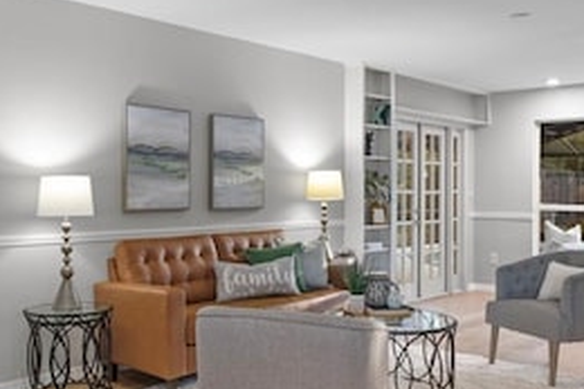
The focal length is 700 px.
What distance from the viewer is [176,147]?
16.2 ft

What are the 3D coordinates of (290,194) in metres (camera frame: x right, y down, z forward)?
(-0.03, 0.00, 6.02)

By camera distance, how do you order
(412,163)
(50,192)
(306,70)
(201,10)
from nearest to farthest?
1. (50,192)
2. (201,10)
3. (306,70)
4. (412,163)

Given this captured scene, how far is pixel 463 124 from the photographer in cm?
856

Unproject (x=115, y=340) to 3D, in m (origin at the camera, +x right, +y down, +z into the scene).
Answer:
(-1.08, 0.89, 4.20)

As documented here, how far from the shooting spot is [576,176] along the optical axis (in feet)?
27.1

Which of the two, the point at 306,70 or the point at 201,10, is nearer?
the point at 201,10

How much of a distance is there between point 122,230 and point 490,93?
217 inches

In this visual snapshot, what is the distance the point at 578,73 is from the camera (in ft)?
23.6

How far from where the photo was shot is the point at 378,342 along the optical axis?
2494 mm

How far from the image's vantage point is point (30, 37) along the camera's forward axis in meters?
4.07

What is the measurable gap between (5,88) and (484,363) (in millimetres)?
3576

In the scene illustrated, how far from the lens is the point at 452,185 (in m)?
8.53

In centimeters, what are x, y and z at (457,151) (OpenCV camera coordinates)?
(195, -51, 865)

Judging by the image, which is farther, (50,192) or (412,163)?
(412,163)

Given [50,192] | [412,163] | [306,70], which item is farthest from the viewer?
[412,163]

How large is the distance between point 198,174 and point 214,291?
898 millimetres

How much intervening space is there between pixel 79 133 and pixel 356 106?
296 cm

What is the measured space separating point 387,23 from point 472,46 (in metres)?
1.11

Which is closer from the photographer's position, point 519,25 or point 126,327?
point 126,327

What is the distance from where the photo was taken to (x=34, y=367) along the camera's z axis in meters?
3.93

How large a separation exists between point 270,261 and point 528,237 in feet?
14.8

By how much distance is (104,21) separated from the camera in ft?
14.7
